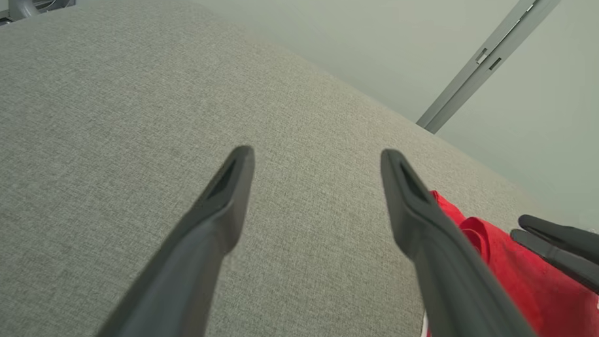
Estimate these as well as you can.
Between pixel (581, 141) and pixel (108, 52), what's closest to the camera?
Pixel (108, 52)
From this vantage point, how far off is pixel (241, 67)? No need to be exact. Say it as you would aloud.
Thirty-six centimetres
So which is further, pixel (291, 10) or pixel (505, 207)?
Pixel (291, 10)
Estimate depth: pixel (451, 132). No need to be exact. Say it as you would aloud.
Eighty-three centimetres
Pixel (291, 10) from pixel (241, 67), distance? No need to be exact. Say it as you would aloud.
Thirty-seven centimetres
Range to pixel (476, 86)? No need to be exact. Say it as you would aloud.
Seventy-four centimetres
Can you estimate how far pixel (581, 141) is from pixel (108, 52)? No need to be exact. Say it as you would aloud.
One hundred centimetres
How far is pixel (476, 86) located from pixel (505, 207)? No need to be exact. Say it as you would aloud.
Forty-three centimetres
